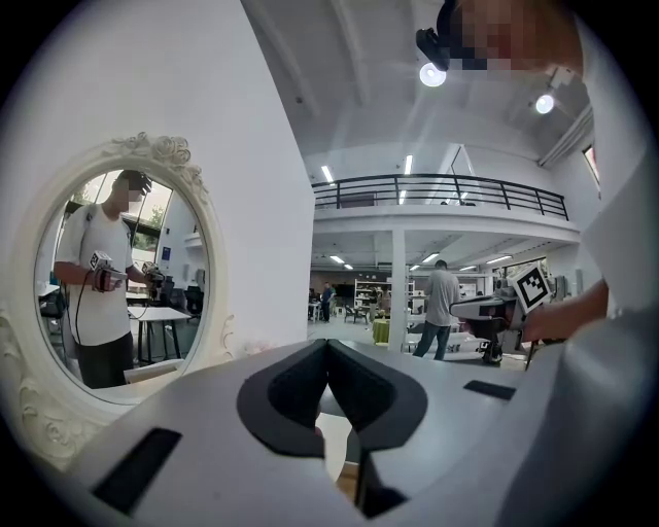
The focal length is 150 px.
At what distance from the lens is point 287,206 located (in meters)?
0.825

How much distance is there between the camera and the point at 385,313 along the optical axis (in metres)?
3.909

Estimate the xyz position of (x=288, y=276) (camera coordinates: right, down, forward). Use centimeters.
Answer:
(-21.6, 6.9, 84.6)

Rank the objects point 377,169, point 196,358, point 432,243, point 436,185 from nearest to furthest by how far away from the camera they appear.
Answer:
1. point 196,358
2. point 436,185
3. point 432,243
4. point 377,169

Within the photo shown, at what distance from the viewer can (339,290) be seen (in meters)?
5.317

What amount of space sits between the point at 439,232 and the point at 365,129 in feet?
10.115

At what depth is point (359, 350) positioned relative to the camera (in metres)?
0.090

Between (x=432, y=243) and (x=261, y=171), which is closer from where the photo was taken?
(x=261, y=171)

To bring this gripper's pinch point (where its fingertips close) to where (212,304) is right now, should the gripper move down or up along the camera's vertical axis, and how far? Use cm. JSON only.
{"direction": "down", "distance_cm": 6.5}

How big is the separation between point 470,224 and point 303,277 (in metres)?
3.339

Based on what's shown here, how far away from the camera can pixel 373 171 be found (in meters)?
4.447

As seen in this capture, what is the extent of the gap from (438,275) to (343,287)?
3.509 m

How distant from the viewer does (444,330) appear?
198.0cm

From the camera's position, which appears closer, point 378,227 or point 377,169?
point 378,227

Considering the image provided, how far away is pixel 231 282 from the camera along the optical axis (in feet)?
1.491

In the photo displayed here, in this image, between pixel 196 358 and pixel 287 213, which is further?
pixel 287 213

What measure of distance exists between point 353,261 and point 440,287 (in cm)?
311.3

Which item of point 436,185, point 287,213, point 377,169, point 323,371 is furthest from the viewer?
point 377,169

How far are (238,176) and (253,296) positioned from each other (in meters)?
0.446

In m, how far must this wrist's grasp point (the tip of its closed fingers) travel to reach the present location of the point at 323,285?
5.319

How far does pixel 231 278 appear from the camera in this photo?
0.456 metres

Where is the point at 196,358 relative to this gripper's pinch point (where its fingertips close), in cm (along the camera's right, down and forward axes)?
(-38.1, 21.6, 21.2)

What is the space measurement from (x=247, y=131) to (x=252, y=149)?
80mm

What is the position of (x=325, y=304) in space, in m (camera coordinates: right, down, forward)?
(-0.068, 1.337, 5.073)

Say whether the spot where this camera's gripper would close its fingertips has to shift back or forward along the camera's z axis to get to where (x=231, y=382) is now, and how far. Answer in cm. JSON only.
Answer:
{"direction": "back", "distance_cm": 5.8}

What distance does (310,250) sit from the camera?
1.191m

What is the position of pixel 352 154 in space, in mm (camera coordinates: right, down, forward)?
(712, -3151, 3934)
